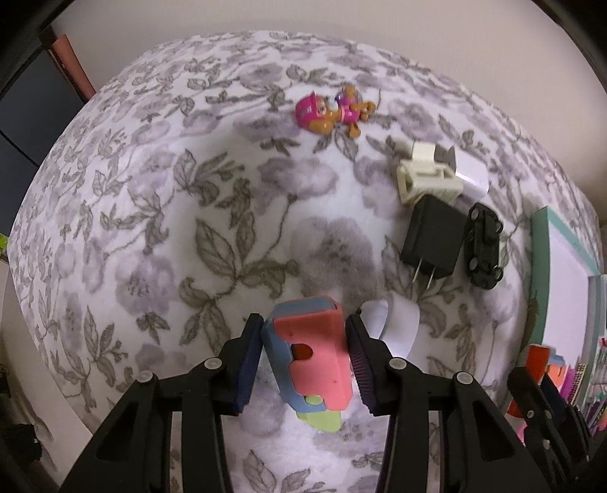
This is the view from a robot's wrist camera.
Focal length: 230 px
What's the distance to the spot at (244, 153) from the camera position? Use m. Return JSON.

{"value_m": 0.195}

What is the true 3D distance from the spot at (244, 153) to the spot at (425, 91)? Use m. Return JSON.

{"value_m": 0.261}

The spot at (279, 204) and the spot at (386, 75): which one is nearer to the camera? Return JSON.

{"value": "spot at (279, 204)"}

